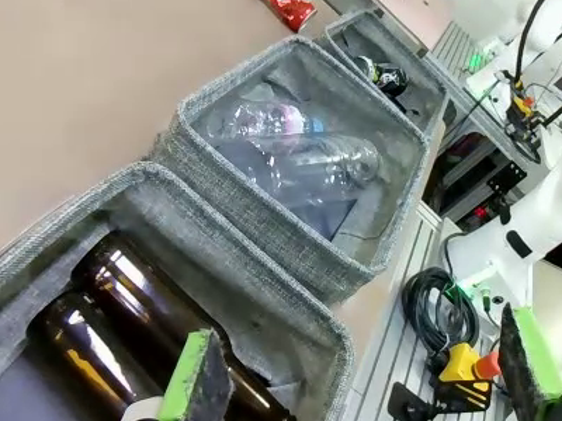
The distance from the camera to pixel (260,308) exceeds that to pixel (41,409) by 109 millimetres.
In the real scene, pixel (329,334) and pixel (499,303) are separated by 637 millimetres, point to point.
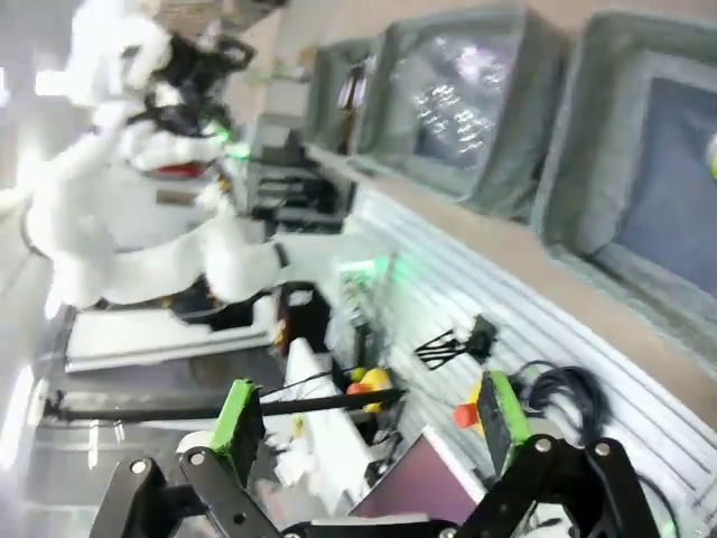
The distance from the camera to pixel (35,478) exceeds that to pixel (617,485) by 1998 millimetres.
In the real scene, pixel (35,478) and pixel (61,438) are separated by 423 millimetres, point to point.
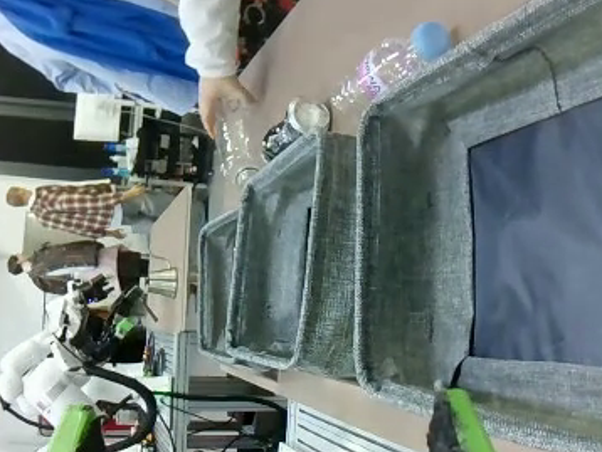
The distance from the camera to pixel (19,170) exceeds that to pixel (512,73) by 5047 millimetres.
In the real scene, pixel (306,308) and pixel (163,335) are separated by 2205 millimetres, point to point.
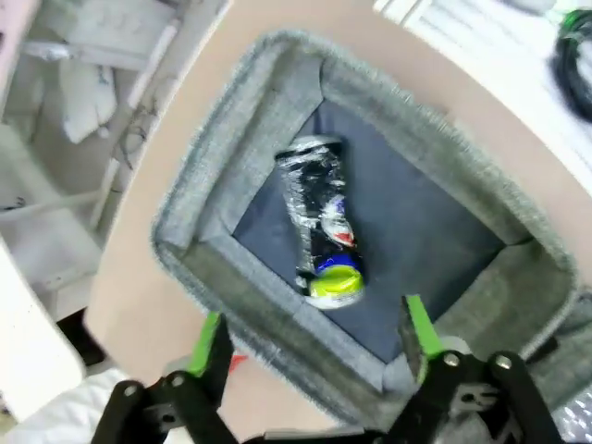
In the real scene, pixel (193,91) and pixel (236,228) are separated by 151 millimetres, point to point.
